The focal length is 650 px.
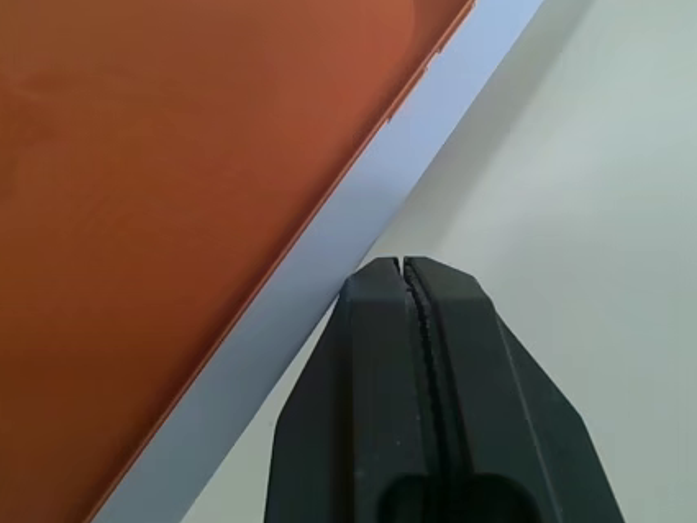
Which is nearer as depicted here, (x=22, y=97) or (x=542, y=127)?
(x=22, y=97)

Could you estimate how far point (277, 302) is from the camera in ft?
0.288

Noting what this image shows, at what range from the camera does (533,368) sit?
0.238 feet

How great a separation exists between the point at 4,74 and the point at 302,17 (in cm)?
4.5

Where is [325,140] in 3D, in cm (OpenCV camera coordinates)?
(-0.4, -1.9, 10.1)

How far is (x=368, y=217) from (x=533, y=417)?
37 mm

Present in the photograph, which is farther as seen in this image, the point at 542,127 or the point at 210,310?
the point at 542,127

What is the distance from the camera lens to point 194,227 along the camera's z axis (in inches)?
3.72

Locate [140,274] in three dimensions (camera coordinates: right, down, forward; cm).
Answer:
(-3.0, 0.2, 9.2)

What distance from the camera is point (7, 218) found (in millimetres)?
86

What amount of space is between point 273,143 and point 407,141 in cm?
2.1

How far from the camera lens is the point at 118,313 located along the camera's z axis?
0.091 metres

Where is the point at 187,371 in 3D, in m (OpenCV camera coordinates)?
(-0.023, 0.016, 0.093)

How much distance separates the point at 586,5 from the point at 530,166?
4.3cm

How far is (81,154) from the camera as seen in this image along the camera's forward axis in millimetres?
89

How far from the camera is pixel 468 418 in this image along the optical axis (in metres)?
0.064

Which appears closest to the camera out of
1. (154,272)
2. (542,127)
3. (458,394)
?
(458,394)

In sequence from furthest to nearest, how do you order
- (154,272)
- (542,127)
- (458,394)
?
(542,127) → (154,272) → (458,394)

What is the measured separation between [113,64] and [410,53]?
0.155ft

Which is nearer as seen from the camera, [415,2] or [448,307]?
[448,307]

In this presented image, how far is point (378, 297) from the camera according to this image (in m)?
0.080

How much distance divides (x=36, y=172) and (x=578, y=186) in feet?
0.362

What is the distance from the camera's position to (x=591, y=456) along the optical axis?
2.53 inches
